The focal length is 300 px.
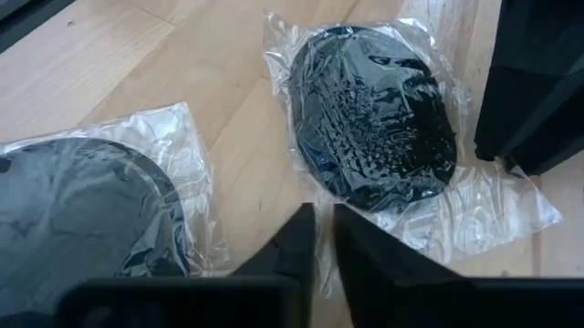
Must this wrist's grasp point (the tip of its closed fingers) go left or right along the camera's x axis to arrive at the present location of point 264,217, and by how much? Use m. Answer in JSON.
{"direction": "left", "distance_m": 0.021}

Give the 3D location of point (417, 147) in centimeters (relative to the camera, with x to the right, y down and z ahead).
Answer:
(5.0, -0.8, 11.8)

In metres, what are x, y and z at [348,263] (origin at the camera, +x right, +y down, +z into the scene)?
(0.016, 0.028, 0.086)

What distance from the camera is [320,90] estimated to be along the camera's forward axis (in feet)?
0.407

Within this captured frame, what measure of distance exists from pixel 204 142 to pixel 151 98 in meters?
0.027

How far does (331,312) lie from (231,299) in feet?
0.241

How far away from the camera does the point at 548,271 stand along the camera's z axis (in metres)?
0.110

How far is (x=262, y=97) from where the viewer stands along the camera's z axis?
0.121 meters

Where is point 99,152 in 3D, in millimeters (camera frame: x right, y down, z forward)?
(-68, -5, 102)

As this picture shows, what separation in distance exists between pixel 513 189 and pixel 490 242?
0.089 feet

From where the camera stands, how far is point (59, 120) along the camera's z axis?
0.347 ft

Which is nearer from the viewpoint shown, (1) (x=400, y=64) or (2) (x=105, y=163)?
(2) (x=105, y=163)

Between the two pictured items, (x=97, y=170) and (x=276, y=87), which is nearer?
(x=97, y=170)

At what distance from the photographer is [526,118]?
114 mm

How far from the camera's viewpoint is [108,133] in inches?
4.17

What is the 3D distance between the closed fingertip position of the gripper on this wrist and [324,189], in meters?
0.011

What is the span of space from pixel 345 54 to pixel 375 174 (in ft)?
0.180

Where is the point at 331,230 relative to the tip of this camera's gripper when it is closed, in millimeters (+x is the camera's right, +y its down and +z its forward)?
(3, 5, 0)

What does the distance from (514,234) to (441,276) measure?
8.0 centimetres

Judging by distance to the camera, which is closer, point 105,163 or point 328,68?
point 105,163

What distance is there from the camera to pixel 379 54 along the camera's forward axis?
0.421 feet

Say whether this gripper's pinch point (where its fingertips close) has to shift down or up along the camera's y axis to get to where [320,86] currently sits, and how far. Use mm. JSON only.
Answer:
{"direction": "up", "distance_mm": 52}

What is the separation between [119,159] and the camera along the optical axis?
103 millimetres

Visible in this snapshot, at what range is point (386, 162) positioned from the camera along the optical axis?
0.377 ft

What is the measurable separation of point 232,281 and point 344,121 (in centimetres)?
9.6
